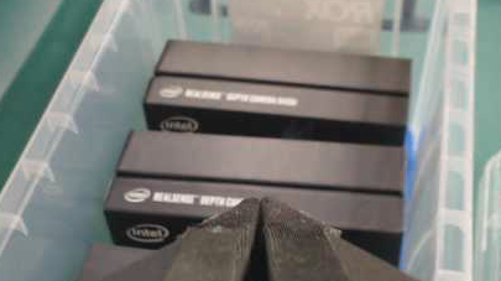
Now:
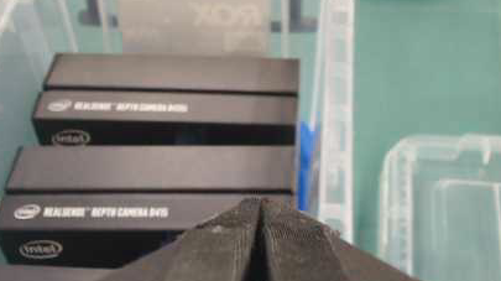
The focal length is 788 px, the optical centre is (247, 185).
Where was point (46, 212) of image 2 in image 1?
[156, 196]
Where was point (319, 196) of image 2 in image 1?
[438, 200]
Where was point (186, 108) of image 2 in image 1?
[295, 102]
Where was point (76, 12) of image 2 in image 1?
[186, 0]
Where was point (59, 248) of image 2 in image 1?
[166, 233]
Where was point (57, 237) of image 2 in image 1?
[164, 222]
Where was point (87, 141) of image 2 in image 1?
[195, 129]
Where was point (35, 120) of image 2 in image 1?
[146, 105]
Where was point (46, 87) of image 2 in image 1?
[157, 72]
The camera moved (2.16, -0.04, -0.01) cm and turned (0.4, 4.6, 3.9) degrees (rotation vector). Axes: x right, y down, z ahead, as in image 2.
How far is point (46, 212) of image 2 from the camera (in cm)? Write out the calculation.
Same point in image 1: (156, 196)
Lens distortion: small
Without the rotation = (156, 196) rotated by (-0.4, -4.6, -3.9) degrees = (92, 210)
Shift in x = 92 − 46 = 46 px
Pixels from centre = 92 − 247 = -155 px
Depth = (focal length × move right − pixels from centre × move ahead) / shift = (788 × 2.16 − (-155) × (-0.01)) / 46 = (1702.08 − 1.55) / 46 = 1700.53 / 46 = 37.0 cm
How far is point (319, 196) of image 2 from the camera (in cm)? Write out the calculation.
Same point in image 1: (438, 200)
Lens distortion: small
Without the rotation = (438, 200) rotated by (-0.4, -4.6, -3.9) degrees = (373, 195)
Shift in x = 373 − 319 = 54 px
Pixels from centre = 373 − 247 = 126 px
Depth = (focal length × move right − pixels from centre × move ahead) / shift = (788 × 2.16 − 126 × (-0.01)) / 54 = (1702.08 − (-1.26)) / 54 = 1703.34 / 54 = 31.5 cm
